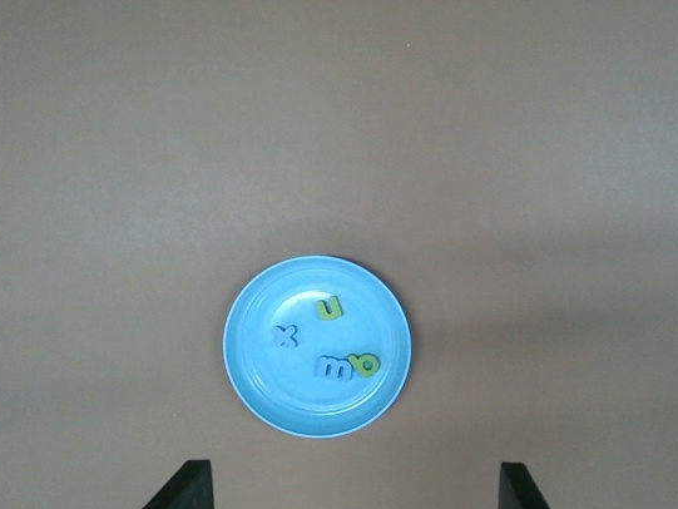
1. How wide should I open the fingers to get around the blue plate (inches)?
7.9 inches
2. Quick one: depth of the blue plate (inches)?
21.2 inches
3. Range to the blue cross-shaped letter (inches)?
21.0 inches
